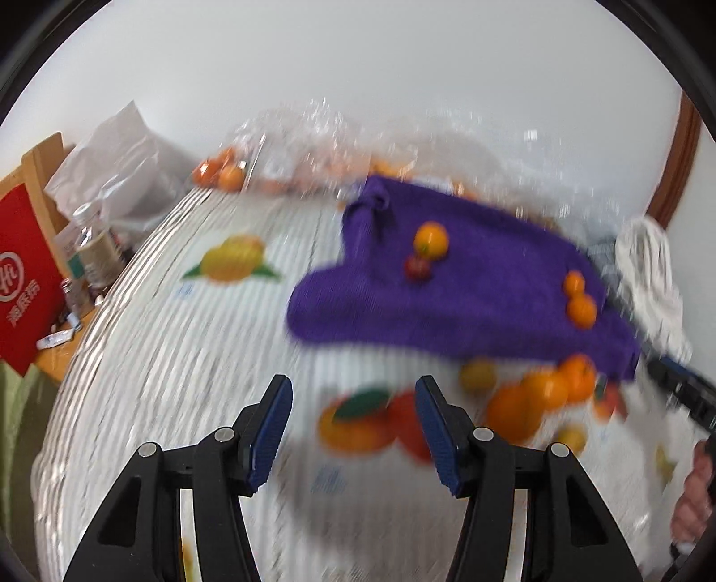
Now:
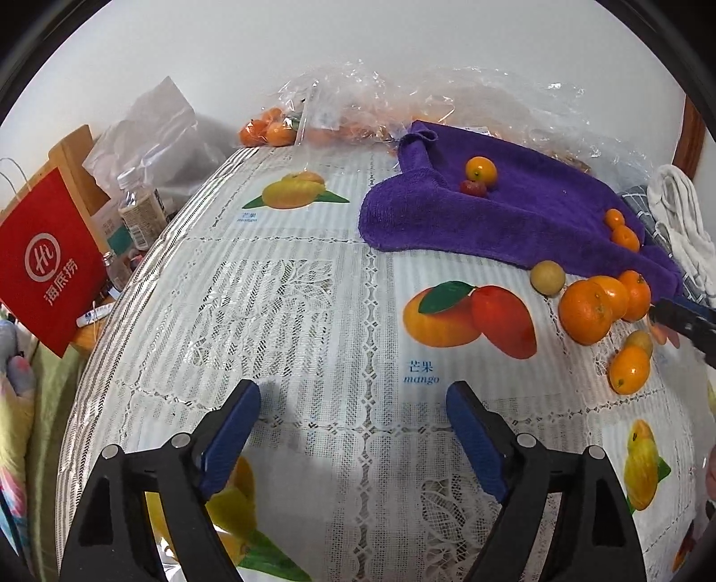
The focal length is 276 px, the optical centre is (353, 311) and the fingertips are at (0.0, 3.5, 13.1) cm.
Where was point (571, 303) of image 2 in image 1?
[497, 409]
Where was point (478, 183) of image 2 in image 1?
[423, 261]
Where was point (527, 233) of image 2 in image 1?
[464, 330]
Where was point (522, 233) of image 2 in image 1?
[459, 329]
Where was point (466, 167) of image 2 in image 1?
[415, 238]
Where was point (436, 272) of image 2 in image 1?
[359, 372]
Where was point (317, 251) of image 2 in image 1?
[244, 344]
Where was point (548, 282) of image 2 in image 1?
[477, 383]
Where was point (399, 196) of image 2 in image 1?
[326, 296]
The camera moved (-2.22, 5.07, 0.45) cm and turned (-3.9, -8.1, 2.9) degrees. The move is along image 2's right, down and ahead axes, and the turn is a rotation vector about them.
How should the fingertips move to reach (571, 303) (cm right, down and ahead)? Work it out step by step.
Match in image 1: (497, 409)
Lens distortion: too large to triangulate
Depth ~ 12.8 cm
Right of the camera ~ 13.2 cm
Down from the camera ~ -0.4 cm
Offset = (right, down, depth) - fingertips = (13.2, -0.4, 12.8) - (0.0, 3.5, 13.1) = (13.2, -3.9, -0.3) cm
Is that point where the fingertips would close? no
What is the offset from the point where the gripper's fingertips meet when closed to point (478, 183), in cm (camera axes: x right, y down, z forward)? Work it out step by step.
Match in image 1: (423, 261)
Lens distortion: too large to triangulate
Depth ~ 19.9 cm
Right of the camera ~ 10.6 cm
Down from the camera ~ -10.9 cm
Offset = (right, down, depth) - fingertips = (10.6, -10.9, 19.9) - (0.0, 3.5, 13.1) = (10.6, -14.4, 6.8) cm
Is that point where the fingertips would close? no
